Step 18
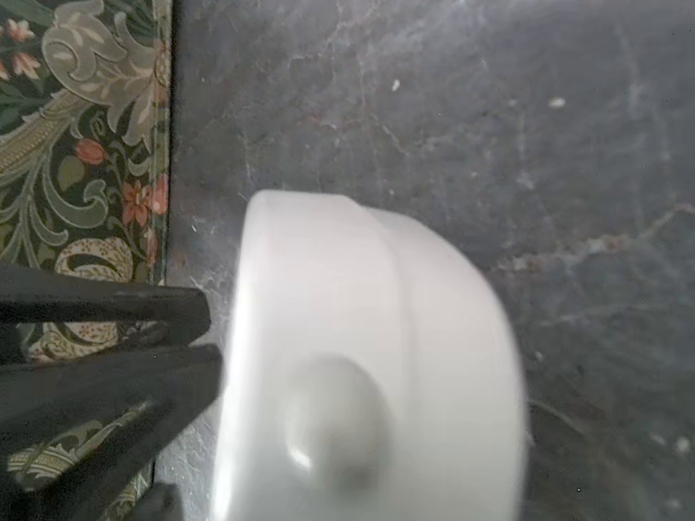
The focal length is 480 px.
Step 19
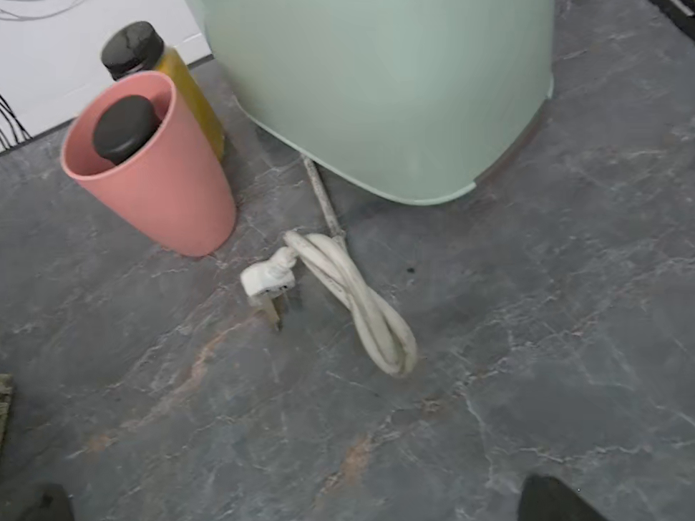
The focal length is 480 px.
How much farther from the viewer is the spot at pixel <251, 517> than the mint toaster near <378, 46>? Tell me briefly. 4.2 cm.
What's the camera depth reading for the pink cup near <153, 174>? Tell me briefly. Estimated at 25.4 cm.
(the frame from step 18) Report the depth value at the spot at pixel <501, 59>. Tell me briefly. That's 11.1 cm.
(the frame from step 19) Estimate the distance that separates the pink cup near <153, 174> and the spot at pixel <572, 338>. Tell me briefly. Best guess: 22.9 cm.
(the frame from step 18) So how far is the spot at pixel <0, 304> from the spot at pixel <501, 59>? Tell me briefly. approx 13.6 cm
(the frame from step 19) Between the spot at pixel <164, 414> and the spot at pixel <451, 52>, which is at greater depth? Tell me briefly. The spot at pixel <164, 414> is more distant.
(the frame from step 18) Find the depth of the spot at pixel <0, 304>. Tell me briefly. Its depth is about 11.7 cm.
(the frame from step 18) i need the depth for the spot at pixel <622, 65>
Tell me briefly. Its depth is about 9.3 cm.
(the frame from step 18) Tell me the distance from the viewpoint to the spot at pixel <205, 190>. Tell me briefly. Close to 23.5 cm.
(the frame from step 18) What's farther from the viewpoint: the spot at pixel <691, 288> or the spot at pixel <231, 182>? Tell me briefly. The spot at pixel <231, 182> sits farther back.
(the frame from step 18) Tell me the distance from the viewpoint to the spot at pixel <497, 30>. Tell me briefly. It's roughly 11.1 cm from the lens.
